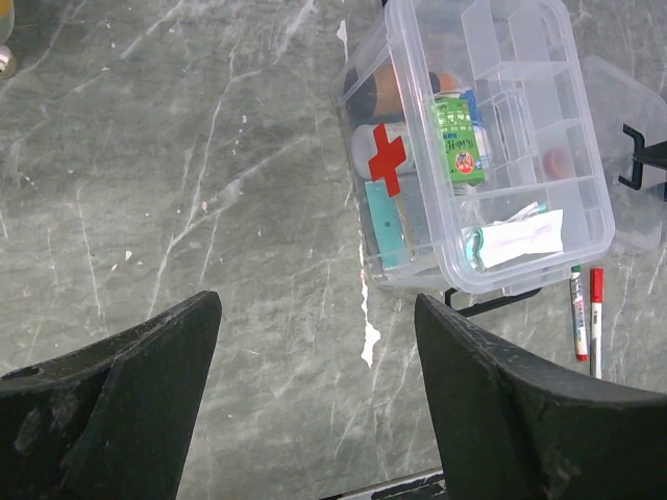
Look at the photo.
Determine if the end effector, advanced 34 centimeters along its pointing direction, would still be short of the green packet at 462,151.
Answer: No.
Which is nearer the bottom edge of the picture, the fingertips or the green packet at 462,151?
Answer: The fingertips.
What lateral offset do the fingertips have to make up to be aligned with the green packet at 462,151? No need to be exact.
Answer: 8 centimeters to the right.
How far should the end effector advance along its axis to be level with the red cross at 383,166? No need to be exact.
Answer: 18 centimeters.
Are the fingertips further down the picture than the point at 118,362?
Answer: No.
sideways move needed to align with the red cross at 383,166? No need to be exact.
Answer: 4 centimeters to the right.
